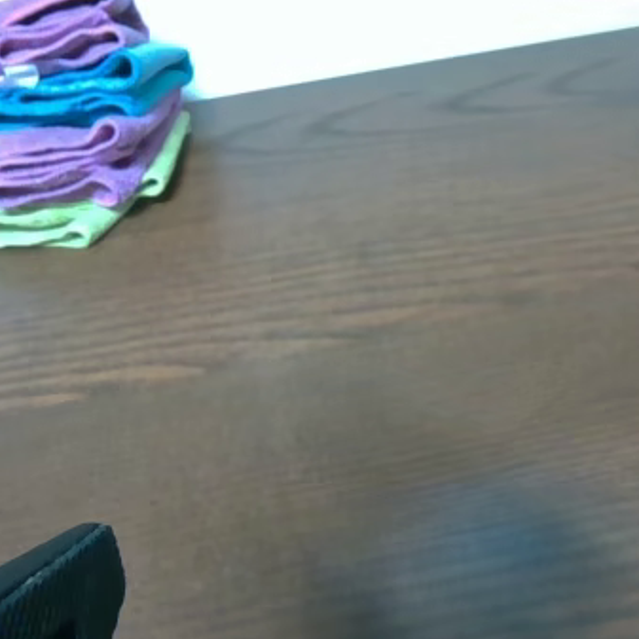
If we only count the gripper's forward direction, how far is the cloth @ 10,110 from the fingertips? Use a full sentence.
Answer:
Projected onto the approach axis, the distance from the fingertips to the cloth @ 10,110 comes to 35.3 centimeters.
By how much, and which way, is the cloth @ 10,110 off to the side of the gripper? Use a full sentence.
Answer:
Compared with the fingertips, the cloth @ 10,110 sits off to the side by 25.3 centimeters to the left.
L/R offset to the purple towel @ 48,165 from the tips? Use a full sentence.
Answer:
Seen from the wrist camera, the purple towel @ 48,165 is offset from the fingertips by 22.7 centimeters to the left.
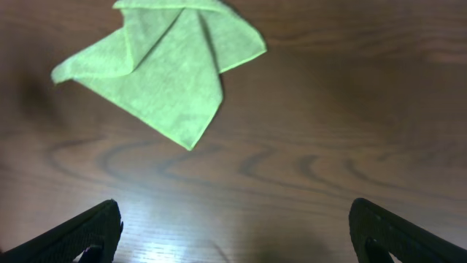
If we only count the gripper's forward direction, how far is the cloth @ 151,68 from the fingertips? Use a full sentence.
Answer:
Projected onto the approach axis, the distance from the fingertips to the cloth comes to 34.1 centimeters.
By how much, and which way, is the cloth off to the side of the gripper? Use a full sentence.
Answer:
Compared with the fingertips, the cloth sits off to the side by 14.0 centimeters to the left.
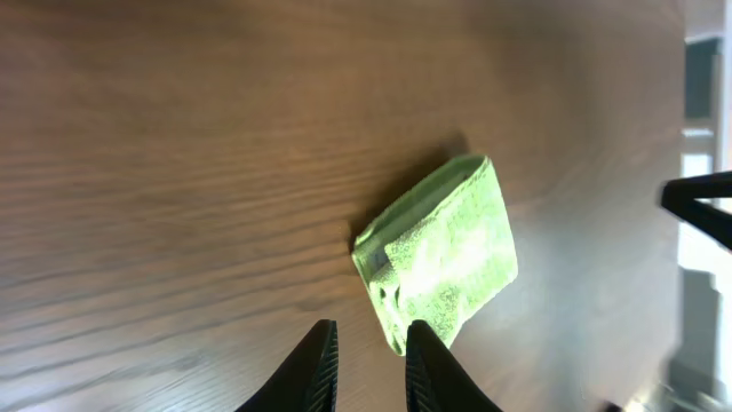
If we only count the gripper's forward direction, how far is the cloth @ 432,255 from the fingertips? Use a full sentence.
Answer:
Projected onto the approach axis, the distance from the fingertips to the cloth comes to 16.5 centimeters.
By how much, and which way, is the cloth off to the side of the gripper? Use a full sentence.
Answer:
Compared with the fingertips, the cloth sits off to the side by 4.9 centimeters to the right.
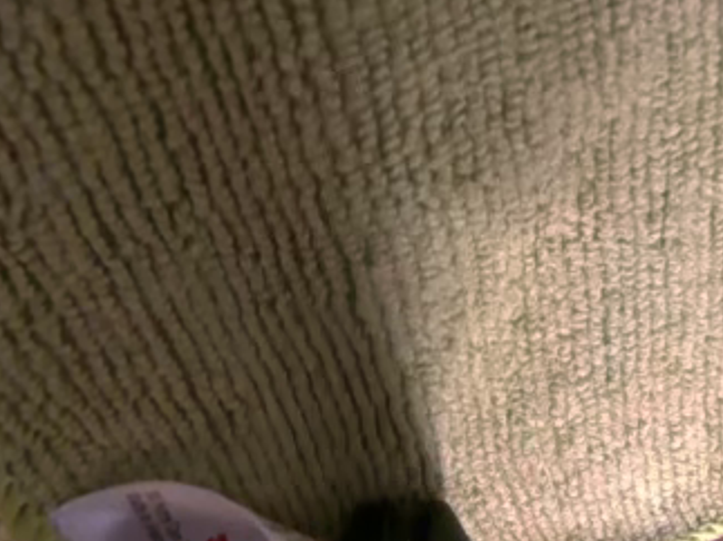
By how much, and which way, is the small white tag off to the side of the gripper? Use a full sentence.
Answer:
Compared with the fingertips, the small white tag sits off to the side by 2.6 centimeters to the left.
